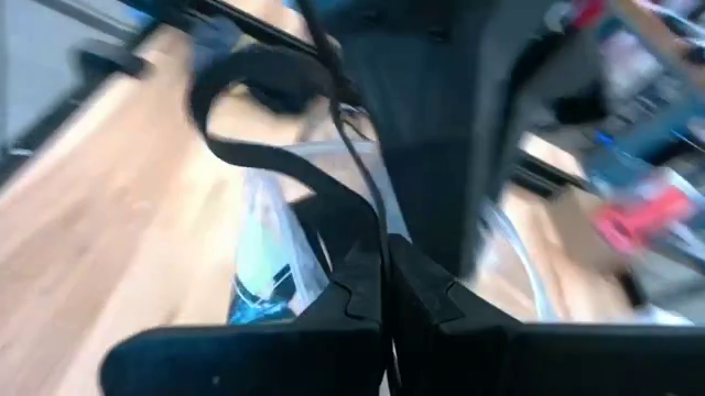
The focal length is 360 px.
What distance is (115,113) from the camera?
0.327 meters

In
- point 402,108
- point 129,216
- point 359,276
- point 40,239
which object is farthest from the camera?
point 129,216

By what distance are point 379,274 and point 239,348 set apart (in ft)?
0.155

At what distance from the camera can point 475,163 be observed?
90 mm

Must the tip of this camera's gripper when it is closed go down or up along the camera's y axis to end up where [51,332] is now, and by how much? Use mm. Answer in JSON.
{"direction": "down", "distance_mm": 65}

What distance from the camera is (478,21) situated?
3.37 inches

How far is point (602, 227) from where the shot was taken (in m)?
0.496

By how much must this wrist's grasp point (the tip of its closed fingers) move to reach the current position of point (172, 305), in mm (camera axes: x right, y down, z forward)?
(-140, 60, 148)

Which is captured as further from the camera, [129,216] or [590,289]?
[590,289]

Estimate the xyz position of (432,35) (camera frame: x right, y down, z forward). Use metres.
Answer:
(0.022, -0.043, 0.096)

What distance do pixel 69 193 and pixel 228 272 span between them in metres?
0.133

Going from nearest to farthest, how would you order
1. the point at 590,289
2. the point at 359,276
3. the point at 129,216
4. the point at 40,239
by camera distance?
the point at 359,276
the point at 40,239
the point at 129,216
the point at 590,289

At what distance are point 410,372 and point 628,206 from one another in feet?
1.806

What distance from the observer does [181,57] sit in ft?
1.338

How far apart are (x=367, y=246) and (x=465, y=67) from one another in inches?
2.05

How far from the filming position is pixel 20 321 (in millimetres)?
215

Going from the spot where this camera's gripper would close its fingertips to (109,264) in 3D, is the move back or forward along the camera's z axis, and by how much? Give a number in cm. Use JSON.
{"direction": "forward", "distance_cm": 14.5}

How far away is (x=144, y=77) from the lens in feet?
1.206

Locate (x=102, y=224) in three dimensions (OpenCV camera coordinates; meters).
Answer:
(-0.187, 0.021, 0.267)

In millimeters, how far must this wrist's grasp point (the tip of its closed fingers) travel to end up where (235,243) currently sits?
227

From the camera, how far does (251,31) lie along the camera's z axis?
0.466 metres

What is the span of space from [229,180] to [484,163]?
0.292 m

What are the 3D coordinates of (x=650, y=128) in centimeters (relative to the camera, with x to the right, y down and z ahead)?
(89.9, -20.6, 106.9)

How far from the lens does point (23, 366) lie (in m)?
0.204

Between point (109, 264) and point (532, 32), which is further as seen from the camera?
point (109, 264)

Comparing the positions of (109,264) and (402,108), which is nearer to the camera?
(402,108)

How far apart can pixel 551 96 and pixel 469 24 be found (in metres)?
0.044
